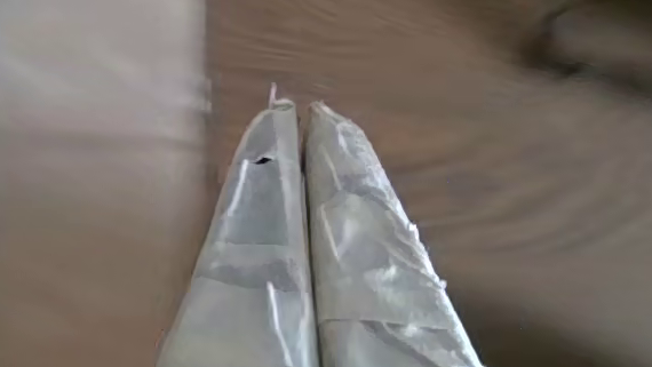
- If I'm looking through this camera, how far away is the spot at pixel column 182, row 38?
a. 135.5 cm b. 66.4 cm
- b. 66.4 cm
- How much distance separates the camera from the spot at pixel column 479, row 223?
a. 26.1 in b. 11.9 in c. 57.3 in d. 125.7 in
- a. 26.1 in
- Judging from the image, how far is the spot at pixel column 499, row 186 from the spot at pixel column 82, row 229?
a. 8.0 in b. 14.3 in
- b. 14.3 in
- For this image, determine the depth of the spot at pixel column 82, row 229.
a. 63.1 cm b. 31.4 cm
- a. 63.1 cm
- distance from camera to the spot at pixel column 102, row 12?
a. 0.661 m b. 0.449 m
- a. 0.661 m
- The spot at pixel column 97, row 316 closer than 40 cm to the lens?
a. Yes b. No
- b. No
